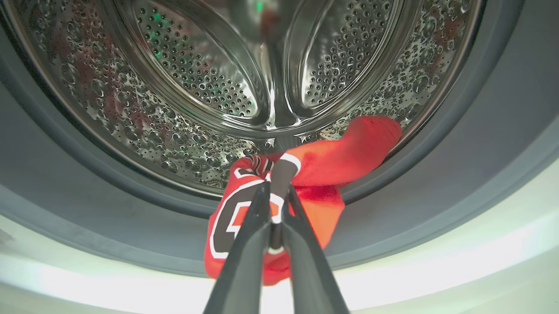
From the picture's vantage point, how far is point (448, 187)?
0.381 ft

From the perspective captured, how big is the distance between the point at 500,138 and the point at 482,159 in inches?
0.48

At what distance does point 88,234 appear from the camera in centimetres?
13.3

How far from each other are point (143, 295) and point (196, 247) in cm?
9.5

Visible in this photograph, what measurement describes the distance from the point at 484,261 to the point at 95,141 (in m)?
0.318

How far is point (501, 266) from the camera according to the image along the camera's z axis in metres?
0.147

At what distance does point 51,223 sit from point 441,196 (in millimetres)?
228

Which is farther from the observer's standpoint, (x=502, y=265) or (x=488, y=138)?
(x=502, y=265)

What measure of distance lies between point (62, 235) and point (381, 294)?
0.814ft

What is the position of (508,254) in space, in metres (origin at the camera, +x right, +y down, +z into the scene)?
(0.162, 0.060, 0.142)

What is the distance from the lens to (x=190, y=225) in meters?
0.170

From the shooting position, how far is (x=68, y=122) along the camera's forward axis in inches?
6.00

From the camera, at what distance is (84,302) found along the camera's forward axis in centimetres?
17.7

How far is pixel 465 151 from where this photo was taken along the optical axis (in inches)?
4.47

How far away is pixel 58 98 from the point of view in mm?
150

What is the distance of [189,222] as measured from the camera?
172 millimetres

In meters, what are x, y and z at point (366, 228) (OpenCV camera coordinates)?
(0.059, 0.040, 0.144)

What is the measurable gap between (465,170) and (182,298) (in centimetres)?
24.6

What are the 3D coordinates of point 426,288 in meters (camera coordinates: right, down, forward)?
(0.126, 0.102, 0.177)

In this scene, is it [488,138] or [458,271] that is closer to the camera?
[488,138]

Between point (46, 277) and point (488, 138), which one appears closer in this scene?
point (488, 138)
